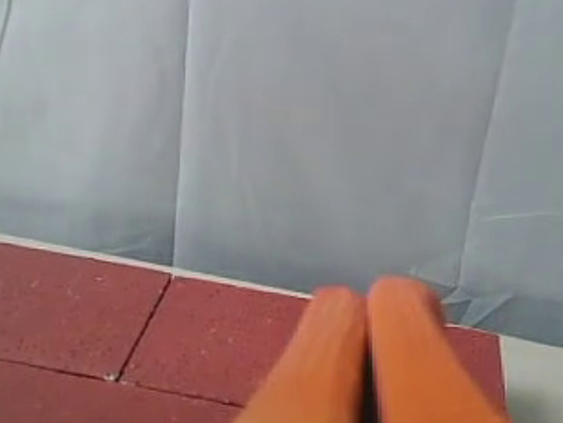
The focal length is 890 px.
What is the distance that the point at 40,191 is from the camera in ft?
2.625

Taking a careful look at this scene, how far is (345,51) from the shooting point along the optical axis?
2.232 ft

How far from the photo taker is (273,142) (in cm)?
73.2

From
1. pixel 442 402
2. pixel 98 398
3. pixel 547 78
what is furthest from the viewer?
pixel 547 78

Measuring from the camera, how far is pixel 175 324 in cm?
61.2

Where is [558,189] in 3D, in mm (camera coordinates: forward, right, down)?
(699, 221, -16)

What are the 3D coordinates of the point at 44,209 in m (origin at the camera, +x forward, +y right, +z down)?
(0.808, -0.203, -0.003)

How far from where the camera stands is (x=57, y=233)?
0.816 meters

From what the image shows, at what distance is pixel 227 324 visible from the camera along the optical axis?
618 mm

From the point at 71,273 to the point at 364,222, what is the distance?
238 millimetres

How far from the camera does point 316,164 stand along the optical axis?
0.734 meters

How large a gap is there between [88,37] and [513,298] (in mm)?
410

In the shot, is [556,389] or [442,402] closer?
[442,402]

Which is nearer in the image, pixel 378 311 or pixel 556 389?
pixel 378 311

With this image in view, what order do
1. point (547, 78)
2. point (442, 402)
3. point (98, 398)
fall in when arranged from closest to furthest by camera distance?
1. point (442, 402)
2. point (98, 398)
3. point (547, 78)

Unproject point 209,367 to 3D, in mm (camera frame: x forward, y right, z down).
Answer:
(578, -43, 96)

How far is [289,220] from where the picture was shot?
764mm

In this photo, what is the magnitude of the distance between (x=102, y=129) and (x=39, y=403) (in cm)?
28.2

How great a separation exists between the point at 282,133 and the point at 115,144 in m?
0.143

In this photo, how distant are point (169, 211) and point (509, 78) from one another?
310 millimetres

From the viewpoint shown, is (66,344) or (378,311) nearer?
(378,311)

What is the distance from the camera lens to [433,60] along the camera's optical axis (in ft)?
2.196

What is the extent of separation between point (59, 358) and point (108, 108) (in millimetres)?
248
